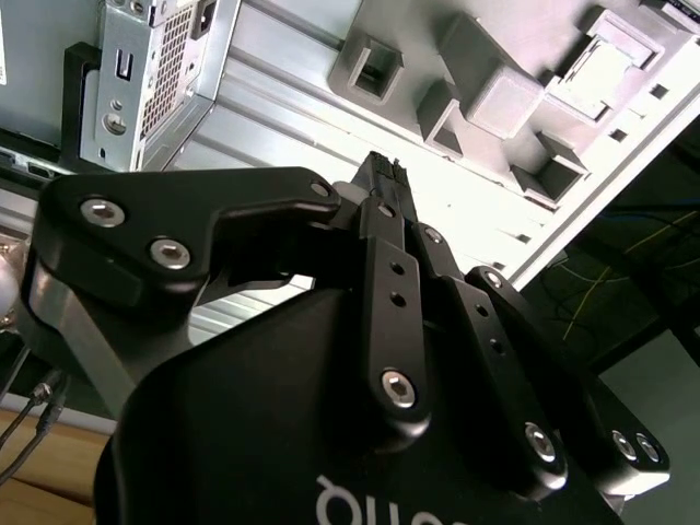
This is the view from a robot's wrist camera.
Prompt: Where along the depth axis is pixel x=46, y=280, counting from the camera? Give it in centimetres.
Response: 8

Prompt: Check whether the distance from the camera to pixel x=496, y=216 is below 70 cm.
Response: yes

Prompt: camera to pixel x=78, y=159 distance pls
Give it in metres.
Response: 0.20

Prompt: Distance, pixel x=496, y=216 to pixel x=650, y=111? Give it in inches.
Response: 6

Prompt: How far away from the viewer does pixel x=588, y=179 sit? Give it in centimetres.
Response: 38

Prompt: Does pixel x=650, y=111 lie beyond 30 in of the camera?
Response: no

